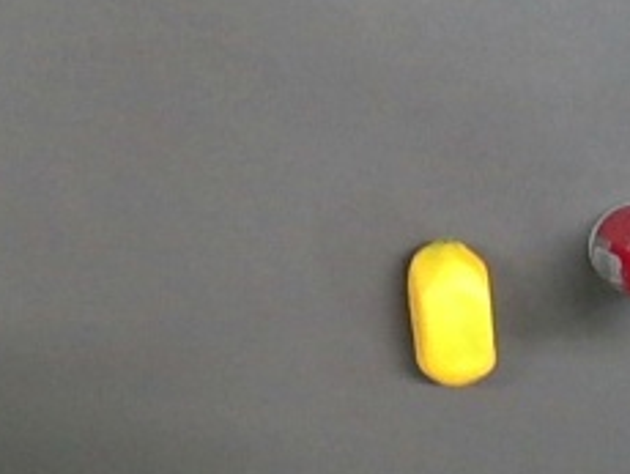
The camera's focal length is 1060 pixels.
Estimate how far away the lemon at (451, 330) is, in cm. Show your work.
Actual size ~ 8.1 cm
Endpoints: (445, 239), (456, 387)
Apparent size = sqrt((456 - 445)**2 + (387 - 239)**2) = 148 px
Depth = focal length * actual size / apparent size = 1060 * 8.1 / 148 = 58.0 cm
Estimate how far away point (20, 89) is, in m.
0.604
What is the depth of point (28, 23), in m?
0.600
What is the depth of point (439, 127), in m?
0.601
